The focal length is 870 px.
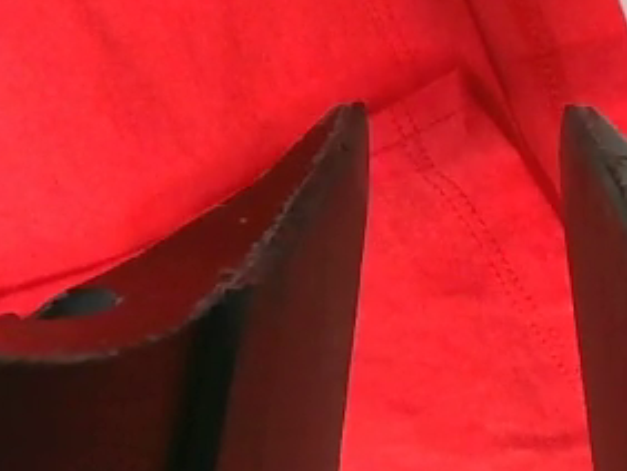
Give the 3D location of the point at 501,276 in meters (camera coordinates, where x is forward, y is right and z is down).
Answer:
(0.204, 0.044, 0.010)

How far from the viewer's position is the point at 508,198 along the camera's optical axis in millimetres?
198

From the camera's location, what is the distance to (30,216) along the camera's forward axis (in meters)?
0.247

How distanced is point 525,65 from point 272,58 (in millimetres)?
61

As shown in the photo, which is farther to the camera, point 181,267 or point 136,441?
point 181,267

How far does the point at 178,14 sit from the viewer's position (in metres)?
0.215

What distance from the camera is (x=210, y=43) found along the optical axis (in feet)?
0.704

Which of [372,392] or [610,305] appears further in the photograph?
[372,392]

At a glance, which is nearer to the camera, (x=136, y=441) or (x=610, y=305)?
(x=136, y=441)

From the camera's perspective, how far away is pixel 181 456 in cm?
7.2

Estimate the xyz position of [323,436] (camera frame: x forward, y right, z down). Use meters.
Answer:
(0.119, 0.002, 0.026)

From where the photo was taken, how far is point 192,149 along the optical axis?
225 mm

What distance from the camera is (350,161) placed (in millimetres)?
132

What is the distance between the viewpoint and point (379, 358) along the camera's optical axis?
22.1 centimetres

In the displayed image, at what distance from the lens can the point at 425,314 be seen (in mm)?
214

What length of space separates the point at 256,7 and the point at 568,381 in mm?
116

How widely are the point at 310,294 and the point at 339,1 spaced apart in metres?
0.113

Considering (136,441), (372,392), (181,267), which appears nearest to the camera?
(136,441)

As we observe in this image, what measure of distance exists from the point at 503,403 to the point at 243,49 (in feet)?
0.350

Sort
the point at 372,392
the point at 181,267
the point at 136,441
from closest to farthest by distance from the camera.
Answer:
the point at 136,441 → the point at 181,267 → the point at 372,392

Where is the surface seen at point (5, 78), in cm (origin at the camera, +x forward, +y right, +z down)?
(23.7, -7.9, -4.1)

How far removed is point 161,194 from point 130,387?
0.568 ft

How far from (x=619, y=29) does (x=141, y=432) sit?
15.0 centimetres
